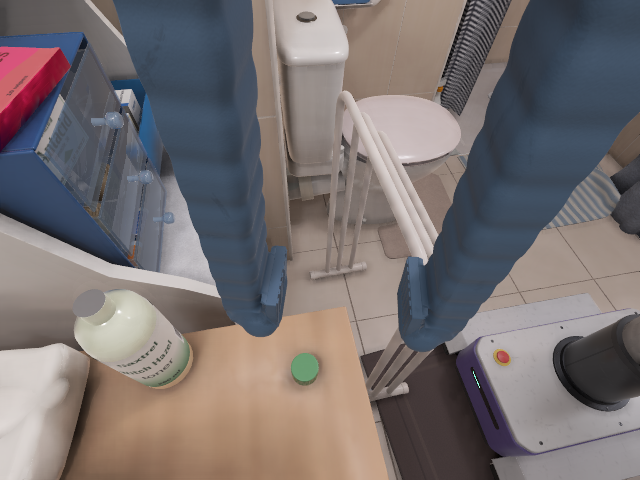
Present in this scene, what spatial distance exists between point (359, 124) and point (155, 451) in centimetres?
54.9

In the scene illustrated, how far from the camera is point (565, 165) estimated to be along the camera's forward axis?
0.285 feet

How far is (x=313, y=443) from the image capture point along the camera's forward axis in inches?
12.54

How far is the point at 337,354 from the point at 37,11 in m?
0.62

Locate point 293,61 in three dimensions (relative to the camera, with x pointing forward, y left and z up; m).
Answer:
(0.780, 0.062, 0.415)

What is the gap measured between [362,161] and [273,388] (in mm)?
919

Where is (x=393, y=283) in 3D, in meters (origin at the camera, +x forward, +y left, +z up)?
(1.335, -0.292, -0.173)

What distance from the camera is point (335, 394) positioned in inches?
13.51

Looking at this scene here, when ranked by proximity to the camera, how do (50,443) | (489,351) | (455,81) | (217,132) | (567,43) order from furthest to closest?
(455,81)
(489,351)
(50,443)
(217,132)
(567,43)

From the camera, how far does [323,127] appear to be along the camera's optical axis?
0.96m

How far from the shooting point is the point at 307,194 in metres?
1.34

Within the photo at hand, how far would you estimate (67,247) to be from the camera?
1.032 ft

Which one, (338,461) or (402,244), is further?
(402,244)

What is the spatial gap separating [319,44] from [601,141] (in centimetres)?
84.3

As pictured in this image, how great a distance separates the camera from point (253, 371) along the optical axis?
35.4 centimetres

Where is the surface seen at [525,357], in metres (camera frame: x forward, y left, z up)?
(0.946, -0.579, -0.331)

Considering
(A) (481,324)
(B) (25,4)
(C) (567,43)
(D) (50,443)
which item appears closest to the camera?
(C) (567,43)

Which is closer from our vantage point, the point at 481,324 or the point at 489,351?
the point at 489,351

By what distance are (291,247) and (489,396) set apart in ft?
2.62

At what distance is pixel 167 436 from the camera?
1.046ft

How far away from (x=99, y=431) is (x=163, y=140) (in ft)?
1.15

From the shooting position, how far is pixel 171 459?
30.9 cm

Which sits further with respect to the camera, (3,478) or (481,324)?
(481,324)
